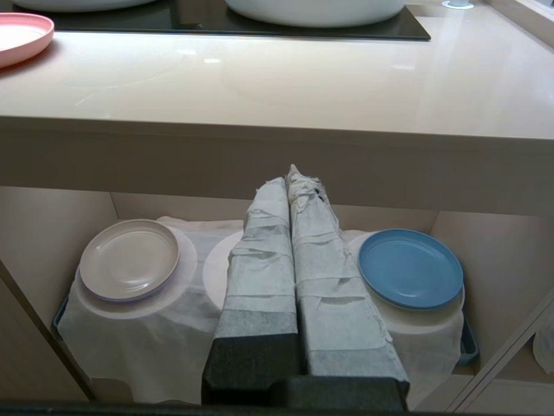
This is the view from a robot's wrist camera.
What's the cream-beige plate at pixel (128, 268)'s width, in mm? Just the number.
188
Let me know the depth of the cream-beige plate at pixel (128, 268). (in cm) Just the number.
74.2
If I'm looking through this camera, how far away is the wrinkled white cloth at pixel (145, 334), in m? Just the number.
0.673
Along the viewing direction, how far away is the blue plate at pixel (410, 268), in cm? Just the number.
74.2
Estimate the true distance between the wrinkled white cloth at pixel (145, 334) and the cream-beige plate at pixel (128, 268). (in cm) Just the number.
13.9
